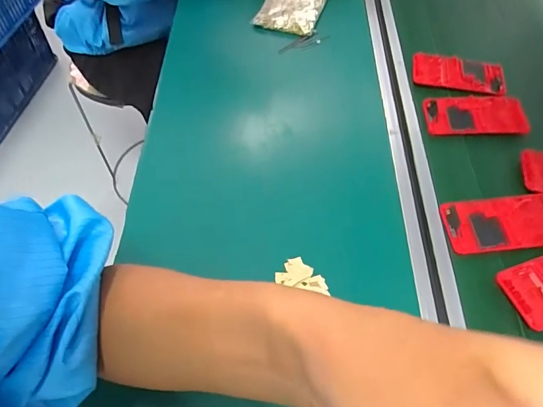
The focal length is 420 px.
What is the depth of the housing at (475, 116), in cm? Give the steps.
Edge pixels: (424, 117), (526, 115)
Real span ≈ 12.9 cm
Span in pixels = √((526 - 424)² + (117 - 115)²) = 102 px
Distance = focal length · real span / span in pixels = 420 · 12.9 / 102 = 53.1 cm
